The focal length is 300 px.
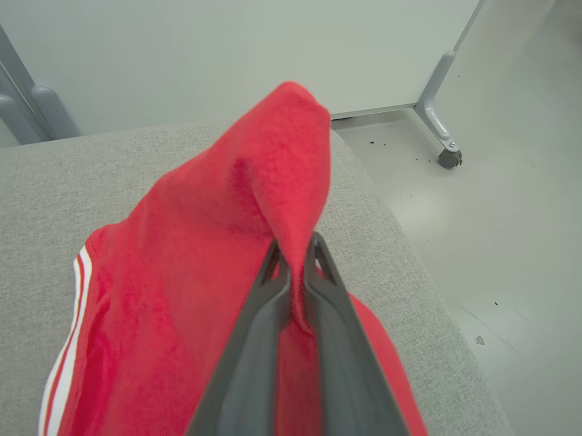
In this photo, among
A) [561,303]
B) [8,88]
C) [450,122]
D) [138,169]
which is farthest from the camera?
[450,122]

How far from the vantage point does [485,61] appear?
1308 mm

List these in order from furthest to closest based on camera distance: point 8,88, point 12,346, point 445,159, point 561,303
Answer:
point 445,159 → point 561,303 → point 8,88 → point 12,346

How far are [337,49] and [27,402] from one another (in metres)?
0.74

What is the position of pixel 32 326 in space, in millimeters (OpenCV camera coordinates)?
(-172, 72, 191)

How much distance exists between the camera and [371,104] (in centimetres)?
83.6

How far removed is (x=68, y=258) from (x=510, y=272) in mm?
852

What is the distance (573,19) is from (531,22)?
1.693 ft

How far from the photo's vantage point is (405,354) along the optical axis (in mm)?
208

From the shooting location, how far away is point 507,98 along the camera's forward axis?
1156 mm

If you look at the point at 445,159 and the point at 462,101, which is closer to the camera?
the point at 445,159

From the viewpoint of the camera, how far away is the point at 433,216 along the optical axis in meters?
0.77

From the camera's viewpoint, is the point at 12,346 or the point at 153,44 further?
the point at 153,44

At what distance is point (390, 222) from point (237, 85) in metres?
0.51

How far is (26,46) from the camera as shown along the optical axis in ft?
1.46

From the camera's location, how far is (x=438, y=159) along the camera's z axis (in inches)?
35.00

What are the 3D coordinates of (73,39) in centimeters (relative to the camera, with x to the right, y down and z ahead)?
(-35.3, -29.0, 46.3)

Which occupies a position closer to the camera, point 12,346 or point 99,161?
point 12,346

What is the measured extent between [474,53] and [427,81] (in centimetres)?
72.2

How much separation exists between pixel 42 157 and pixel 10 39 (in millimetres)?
324

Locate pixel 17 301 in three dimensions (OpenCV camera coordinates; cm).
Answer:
(-18.9, 5.8, 19.8)

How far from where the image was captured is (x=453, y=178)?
0.86m

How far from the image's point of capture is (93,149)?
29.1cm
